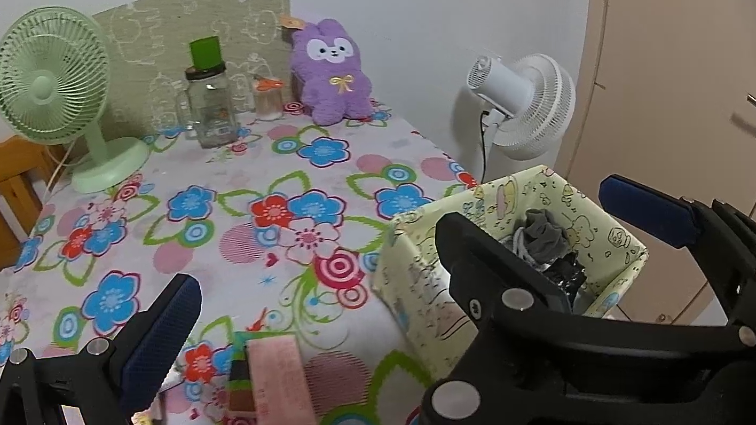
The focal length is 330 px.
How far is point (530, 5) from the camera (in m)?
0.777
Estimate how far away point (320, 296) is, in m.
0.306
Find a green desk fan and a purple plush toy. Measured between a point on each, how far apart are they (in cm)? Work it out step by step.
Green desk fan: pixel (68, 81), depth ≈ 33.0 cm
Purple plush toy: pixel (326, 57), depth ≈ 58.4 cm
Offset across the image ≈ 36.7 cm
Depth offset = 58.4 - 33.0 = 25.4 cm
Straight-line distance = sqrt(offset across the image^2 + depth offset^2) = sqrt(36.7^2 + 25.4^2) = 44.6 cm
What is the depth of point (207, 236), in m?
0.378
